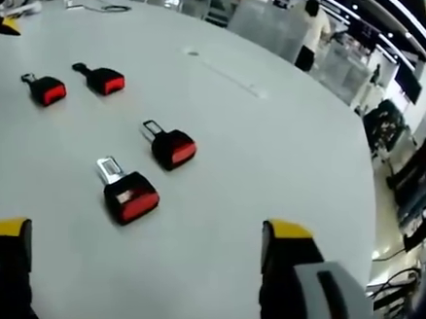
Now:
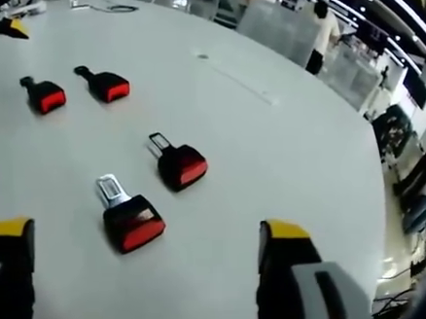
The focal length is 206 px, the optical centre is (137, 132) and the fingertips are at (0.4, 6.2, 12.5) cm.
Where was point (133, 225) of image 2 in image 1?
[131, 197]
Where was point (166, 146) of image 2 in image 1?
[159, 131]
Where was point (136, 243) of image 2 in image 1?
[134, 214]
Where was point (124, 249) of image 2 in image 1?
[123, 220]
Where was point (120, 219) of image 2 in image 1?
[119, 192]
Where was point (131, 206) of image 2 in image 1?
[129, 181]
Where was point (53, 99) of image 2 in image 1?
[55, 92]
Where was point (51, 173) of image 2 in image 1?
[53, 158]
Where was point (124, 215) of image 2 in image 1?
[123, 189]
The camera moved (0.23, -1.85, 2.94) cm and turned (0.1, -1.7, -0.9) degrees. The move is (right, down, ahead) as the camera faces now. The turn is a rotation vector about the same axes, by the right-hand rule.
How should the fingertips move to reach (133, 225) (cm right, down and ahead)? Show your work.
In image 1: (131, 197)
Lens distortion: too large to triangulate
Depth ~ 17.9 cm
Right of the camera ~ -0.4 cm
Down from the camera ~ 8.8 cm
From the fingertips = (right, down, depth) - fingertips = (-0.4, 8.8, 17.9) - (0.4, 6.2, 12.5) = (-0.8, 2.6, 5.4) cm
Is that point where the fingertips would close? no
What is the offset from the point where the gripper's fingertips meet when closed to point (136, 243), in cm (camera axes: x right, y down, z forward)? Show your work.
In image 1: (134, 214)
Lens distortion: too large to triangulate
Depth ~ 17.6 cm
Right of the camera ~ 0.0 cm
Down from the camera ~ 10.6 cm
From the fingertips = (right, down, depth) - fingertips = (0.0, 10.6, 17.6) - (0.4, 6.2, 12.5) = (-0.4, 4.4, 5.1) cm
Is that point where the fingertips would close? no
